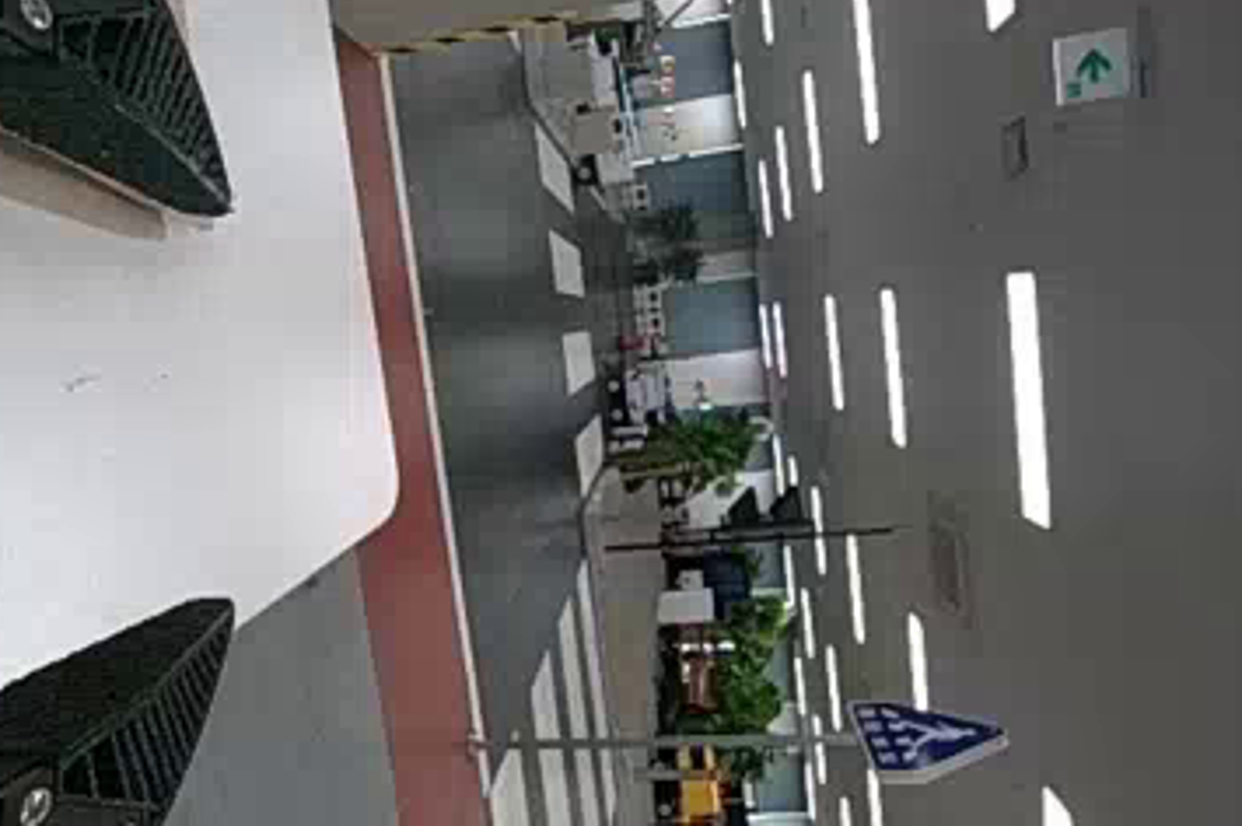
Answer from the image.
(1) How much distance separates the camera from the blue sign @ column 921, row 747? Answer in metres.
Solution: The blue sign @ column 921, row 747 sits about 2.682 metres away.
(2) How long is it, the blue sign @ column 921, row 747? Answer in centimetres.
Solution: About 47.8 centimetres.
